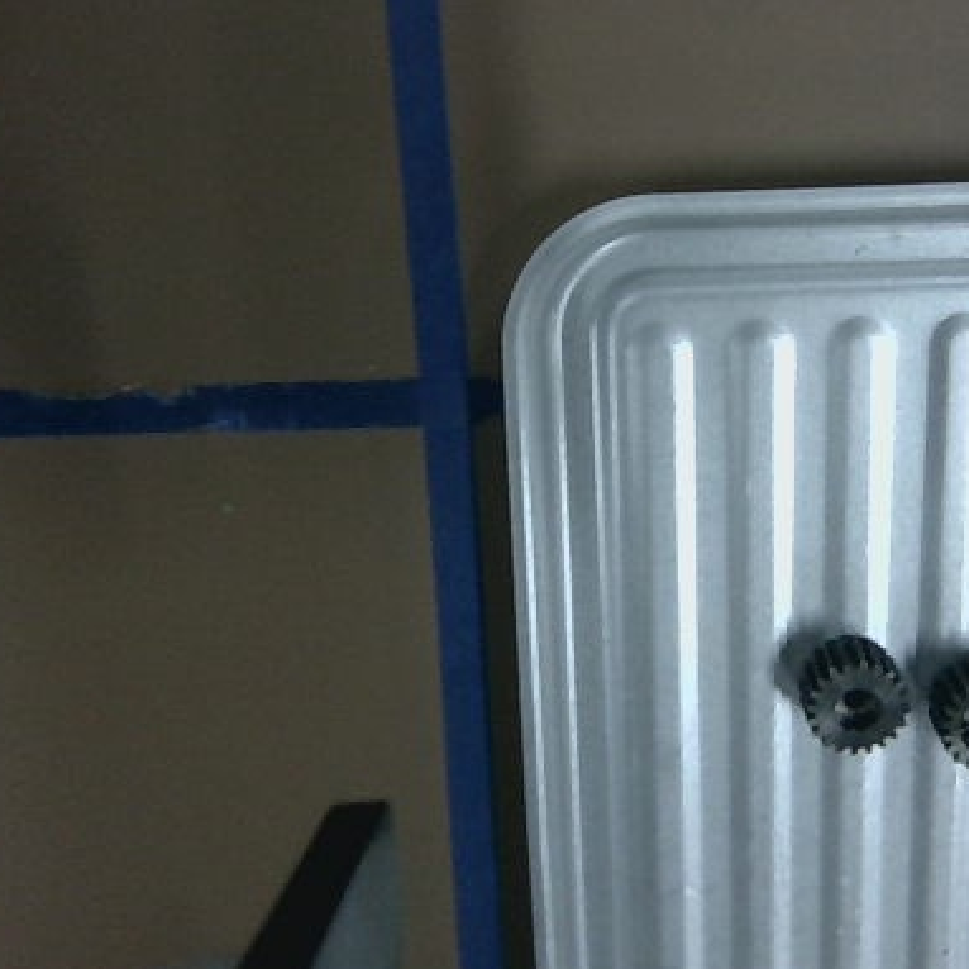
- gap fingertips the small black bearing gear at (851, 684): 8.9 centimeters
